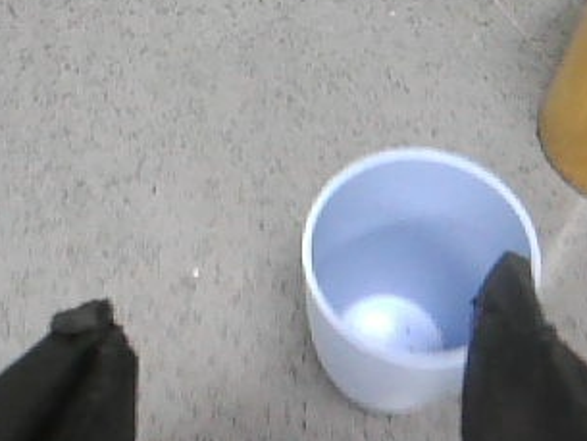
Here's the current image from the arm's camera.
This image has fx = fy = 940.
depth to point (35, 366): 9.9 centimetres
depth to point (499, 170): 44.4 centimetres
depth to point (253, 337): 40.5 centimetres
